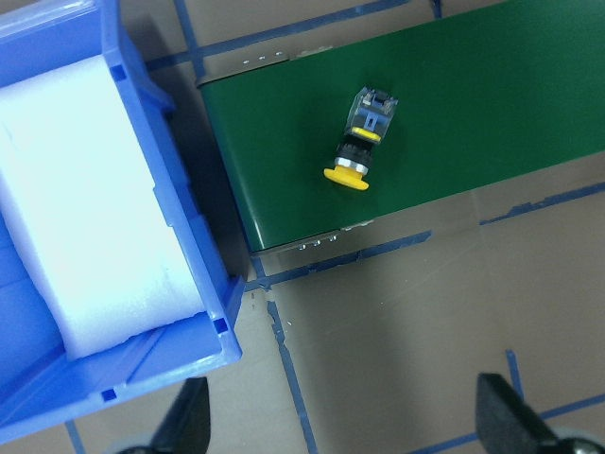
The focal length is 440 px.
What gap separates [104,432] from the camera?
1.544 ft

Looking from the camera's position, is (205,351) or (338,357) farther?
(338,357)

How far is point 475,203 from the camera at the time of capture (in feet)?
1.524

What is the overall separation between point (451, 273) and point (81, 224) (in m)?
0.375

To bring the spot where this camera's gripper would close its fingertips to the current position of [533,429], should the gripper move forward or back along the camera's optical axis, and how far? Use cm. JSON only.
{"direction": "back", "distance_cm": 5.0}

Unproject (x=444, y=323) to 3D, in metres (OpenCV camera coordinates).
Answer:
(0.152, 0.104, 0.478)

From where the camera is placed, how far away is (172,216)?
30.8 cm

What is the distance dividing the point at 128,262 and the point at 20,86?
18.5 cm

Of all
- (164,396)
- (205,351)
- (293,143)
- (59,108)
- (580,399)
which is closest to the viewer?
(205,351)

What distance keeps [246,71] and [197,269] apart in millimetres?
168

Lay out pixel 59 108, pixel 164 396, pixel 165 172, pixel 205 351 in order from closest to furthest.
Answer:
1. pixel 165 172
2. pixel 205 351
3. pixel 59 108
4. pixel 164 396

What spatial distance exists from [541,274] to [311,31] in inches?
13.95

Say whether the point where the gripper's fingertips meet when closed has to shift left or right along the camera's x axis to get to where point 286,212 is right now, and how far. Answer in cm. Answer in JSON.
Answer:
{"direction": "left", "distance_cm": 2.8}

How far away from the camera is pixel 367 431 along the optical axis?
1.597ft

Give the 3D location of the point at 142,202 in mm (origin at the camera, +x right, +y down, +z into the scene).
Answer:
(-153, -24, 411)

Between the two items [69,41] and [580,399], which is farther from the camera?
[580,399]

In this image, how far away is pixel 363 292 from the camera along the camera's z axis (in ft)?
1.535

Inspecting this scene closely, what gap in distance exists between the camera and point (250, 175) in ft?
1.227

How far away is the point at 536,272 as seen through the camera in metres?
0.478

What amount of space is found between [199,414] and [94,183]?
1.095ft

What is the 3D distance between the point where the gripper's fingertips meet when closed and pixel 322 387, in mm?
338

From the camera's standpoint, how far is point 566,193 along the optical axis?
0.470 meters

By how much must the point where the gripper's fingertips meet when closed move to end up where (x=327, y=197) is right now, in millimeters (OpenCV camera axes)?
(7, -85, 219)

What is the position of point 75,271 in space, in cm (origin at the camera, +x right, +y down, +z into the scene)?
(-21.7, 4.1, 41.3)

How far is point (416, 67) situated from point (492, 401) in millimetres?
309

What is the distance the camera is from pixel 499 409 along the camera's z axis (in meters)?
0.127
